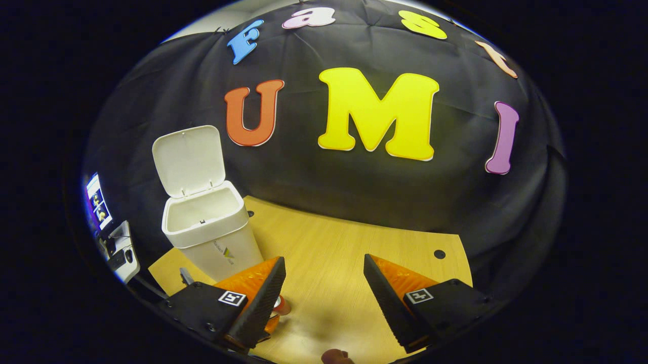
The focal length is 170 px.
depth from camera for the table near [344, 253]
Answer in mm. 495 mm
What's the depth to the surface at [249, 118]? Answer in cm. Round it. 55 cm
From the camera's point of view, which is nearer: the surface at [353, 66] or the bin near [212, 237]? the bin near [212, 237]
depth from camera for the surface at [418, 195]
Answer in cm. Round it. 46 cm
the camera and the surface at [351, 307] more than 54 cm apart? no
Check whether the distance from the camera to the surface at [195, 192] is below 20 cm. no
